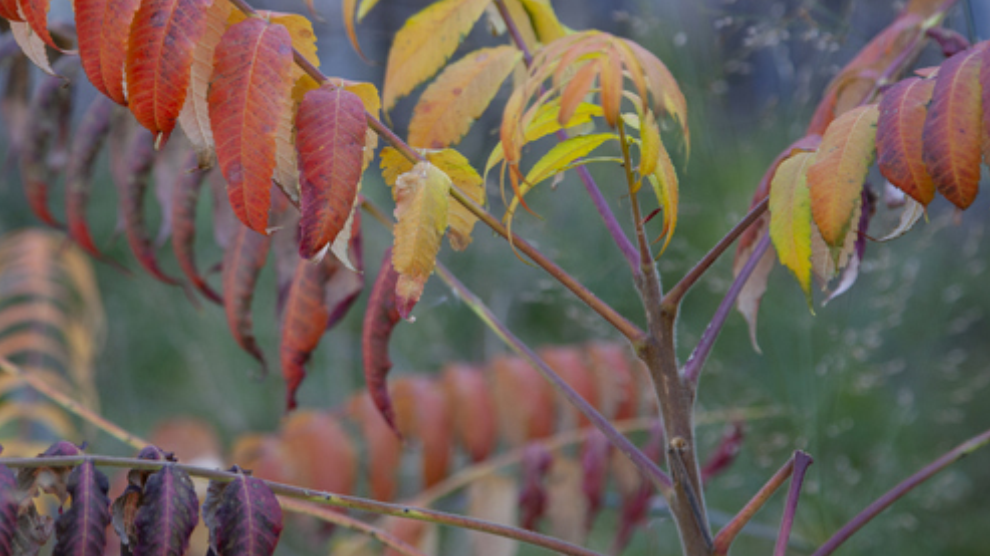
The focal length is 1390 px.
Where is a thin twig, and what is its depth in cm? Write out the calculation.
Location: (721, 314)
Edge pixels: (685, 380), (766, 233)
Apparent size = √((766 - 685)² + (380 - 233)²) = 168 px
True size ≈ 6.6 cm
Depth = focal length × true size / apparent size = 1390 × 6.6 / 168 = 54.6 cm
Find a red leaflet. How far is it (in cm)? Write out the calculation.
Location: (250, 113)
Edge pixels: (248, 225), (254, 19)
Apparent size = √((254 - 248)² + (225 - 19)²) = 206 px
True size ≈ 7.3 cm
Depth = focal length × true size / apparent size = 1390 × 7.3 / 206 = 49.3 cm
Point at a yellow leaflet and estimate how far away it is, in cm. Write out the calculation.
Location: (794, 217)
Edge pixels: (790, 155), (808, 304)
Apparent size = √((808 - 790)² + (304 - 155)²) = 150 px
True size ≈ 5.5 cm
Depth = focal length × true size / apparent size = 1390 × 5.5 / 150 = 51.0 cm
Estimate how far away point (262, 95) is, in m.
0.491
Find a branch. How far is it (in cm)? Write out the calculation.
Location: (711, 257)
Edge pixels: (663, 308), (768, 197)
Apparent size = √((768 - 663)² + (308 - 197)²) = 153 px
True size ≈ 5.9 cm
Depth = focal length × true size / apparent size = 1390 × 5.9 / 153 = 53.6 cm
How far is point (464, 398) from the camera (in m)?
0.805
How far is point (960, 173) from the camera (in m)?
0.482
